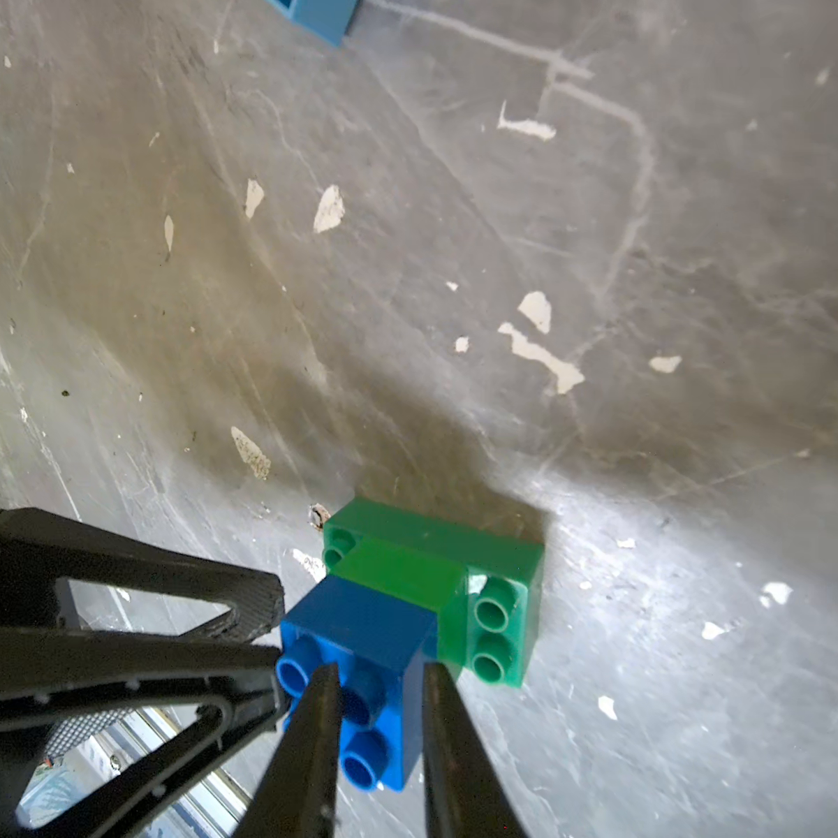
Question: Find the left/right offset of the long green plastic brick at <504, 563> relative to the tips of the gripper. Use cm. A rough figure will do. Answer in a sentence.
Answer: I'd say 3 cm right.

Question: what's the forward distance to the blue brick at <350, 626> from the fingertips along the tool axis
Use cm. A rough figure will do. Tell me briefly.
Answer: 1 cm more.

Question: Could you estimate how far the long green plastic brick at <504, 563> is from the camera? Use cm. A rough figure will do. Tell me briefly.
Answer: Looks like 12 cm.

